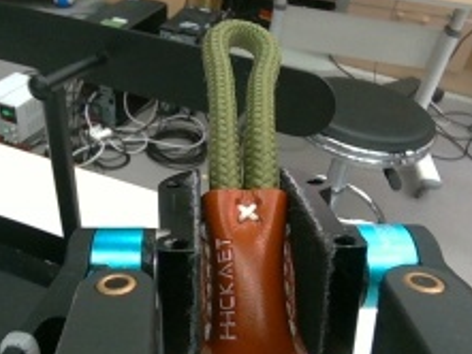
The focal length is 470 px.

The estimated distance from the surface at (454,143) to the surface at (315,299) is 2.1 m.
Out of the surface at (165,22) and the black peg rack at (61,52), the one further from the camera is the surface at (165,22).
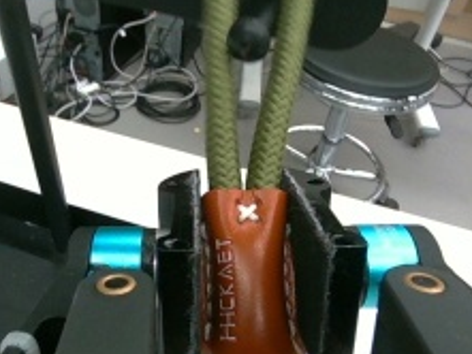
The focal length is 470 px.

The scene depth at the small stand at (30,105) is 0.2 m.
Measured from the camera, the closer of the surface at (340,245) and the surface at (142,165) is the surface at (340,245).
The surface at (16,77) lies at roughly 0.2 m from the camera.
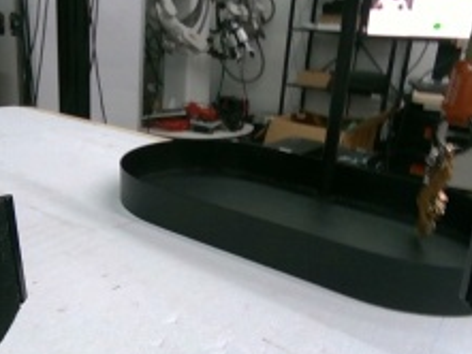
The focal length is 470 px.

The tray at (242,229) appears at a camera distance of 0.3 m.
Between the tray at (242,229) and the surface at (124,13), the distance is 2.5 m.
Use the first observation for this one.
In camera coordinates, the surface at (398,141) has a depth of 1.0 m.
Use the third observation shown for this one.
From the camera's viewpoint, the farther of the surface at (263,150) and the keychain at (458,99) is the surface at (263,150).
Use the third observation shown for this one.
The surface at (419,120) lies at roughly 2.8 m from the camera.
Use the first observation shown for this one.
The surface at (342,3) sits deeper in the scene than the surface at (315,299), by 1.6 m.
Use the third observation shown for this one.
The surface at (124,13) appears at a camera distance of 2.6 m.
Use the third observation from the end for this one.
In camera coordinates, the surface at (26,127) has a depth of 1.5 m.
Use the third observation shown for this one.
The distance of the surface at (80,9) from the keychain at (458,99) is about 1.4 m.
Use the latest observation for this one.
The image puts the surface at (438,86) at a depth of 1.6 m.
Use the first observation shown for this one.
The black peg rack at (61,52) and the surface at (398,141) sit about 0.9 m from each other.
